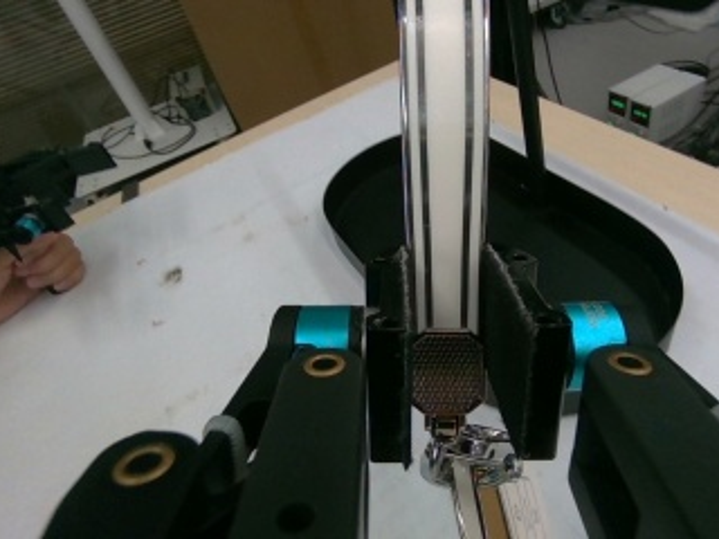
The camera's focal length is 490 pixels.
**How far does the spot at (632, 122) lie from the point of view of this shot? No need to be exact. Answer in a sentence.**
Looking through the camera, the spot at (632, 122) is about 136 centimeters away.

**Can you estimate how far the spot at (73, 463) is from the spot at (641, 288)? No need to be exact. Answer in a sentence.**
In the real scene, the spot at (641, 288) and the spot at (73, 463) are separated by 37 centimeters, point to point.

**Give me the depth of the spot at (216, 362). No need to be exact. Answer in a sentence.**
The distance from the camera to the spot at (216, 362) is 35 centimeters.

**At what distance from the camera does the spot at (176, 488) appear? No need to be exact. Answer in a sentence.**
Relative to the camera, the spot at (176, 488) sits at a depth of 5 centimeters.

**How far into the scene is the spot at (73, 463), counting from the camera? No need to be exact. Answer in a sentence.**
Measured from the camera, the spot at (73, 463) is 32 centimeters away.

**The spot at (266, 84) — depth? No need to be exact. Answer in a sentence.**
The picture puts the spot at (266, 84) at a depth of 184 centimeters.

